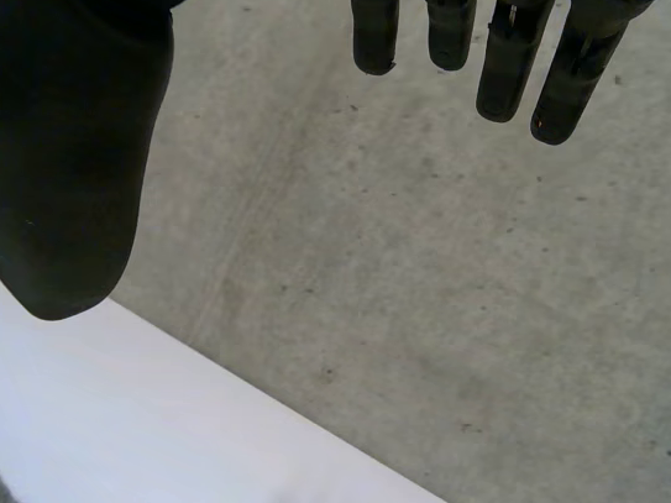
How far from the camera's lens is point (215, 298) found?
29.02 inches

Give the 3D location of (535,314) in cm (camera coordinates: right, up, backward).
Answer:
(26.0, -8.2, -62.4)

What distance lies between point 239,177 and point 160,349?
0.272 metres

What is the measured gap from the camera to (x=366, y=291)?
679mm

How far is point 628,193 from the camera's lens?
0.584 metres

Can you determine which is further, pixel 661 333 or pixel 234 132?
pixel 234 132

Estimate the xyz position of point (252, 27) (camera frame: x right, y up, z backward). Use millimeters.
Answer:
(-119, 322, -696)

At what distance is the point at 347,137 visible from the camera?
0.672 metres

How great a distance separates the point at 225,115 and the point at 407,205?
11.73 inches

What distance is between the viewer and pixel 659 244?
579 millimetres

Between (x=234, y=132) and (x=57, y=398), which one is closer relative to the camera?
(x=57, y=398)

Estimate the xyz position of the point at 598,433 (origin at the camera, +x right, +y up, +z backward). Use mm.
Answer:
(339, -234, -615)

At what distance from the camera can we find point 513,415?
640mm

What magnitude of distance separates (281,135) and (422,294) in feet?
0.982

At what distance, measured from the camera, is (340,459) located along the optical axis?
658 mm

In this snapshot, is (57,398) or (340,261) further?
(340,261)

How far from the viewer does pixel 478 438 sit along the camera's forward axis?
2.144ft

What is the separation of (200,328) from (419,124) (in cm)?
43.8

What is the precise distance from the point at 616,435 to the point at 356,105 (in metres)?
0.550

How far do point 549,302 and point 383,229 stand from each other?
23.6cm

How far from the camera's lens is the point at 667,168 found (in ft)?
1.870
